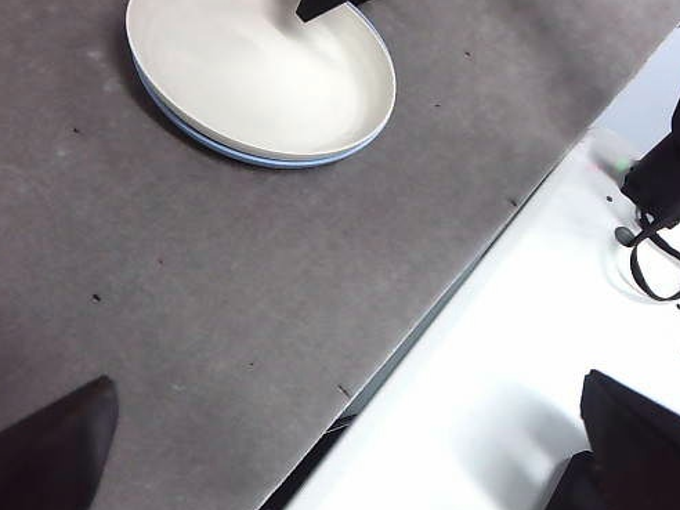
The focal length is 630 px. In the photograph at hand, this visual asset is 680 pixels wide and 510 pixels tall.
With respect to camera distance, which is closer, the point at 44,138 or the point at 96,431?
the point at 96,431

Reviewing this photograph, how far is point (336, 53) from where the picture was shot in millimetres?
517

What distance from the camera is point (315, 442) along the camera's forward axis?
1.225 ft

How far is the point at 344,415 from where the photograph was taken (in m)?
0.391

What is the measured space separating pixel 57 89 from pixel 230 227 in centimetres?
15.2

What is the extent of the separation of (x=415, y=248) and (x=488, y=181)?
0.102 metres

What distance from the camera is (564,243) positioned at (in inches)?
19.66

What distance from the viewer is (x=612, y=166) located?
0.557 m

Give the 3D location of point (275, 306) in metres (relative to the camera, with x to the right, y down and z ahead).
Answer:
(-0.041, 0.033, 0.406)

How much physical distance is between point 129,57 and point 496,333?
33.5cm

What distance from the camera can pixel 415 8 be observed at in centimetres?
58.9

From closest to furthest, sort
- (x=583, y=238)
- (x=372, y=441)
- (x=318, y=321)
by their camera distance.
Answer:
(x=372, y=441)
(x=318, y=321)
(x=583, y=238)

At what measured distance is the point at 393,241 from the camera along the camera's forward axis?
0.458m

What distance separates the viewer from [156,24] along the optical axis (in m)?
0.461

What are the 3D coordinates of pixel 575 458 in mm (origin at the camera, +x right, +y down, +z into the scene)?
(151, 130, 404)

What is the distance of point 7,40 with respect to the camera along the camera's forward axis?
1.438 feet

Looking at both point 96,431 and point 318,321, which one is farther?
point 318,321

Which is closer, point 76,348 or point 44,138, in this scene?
point 76,348

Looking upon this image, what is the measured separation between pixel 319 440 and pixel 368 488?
0.040 meters

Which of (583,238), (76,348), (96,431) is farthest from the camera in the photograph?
(583,238)

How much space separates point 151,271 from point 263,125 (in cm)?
13.9

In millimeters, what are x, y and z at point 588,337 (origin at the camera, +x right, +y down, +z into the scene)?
(183, 61, 464)

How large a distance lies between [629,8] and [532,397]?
0.497 meters
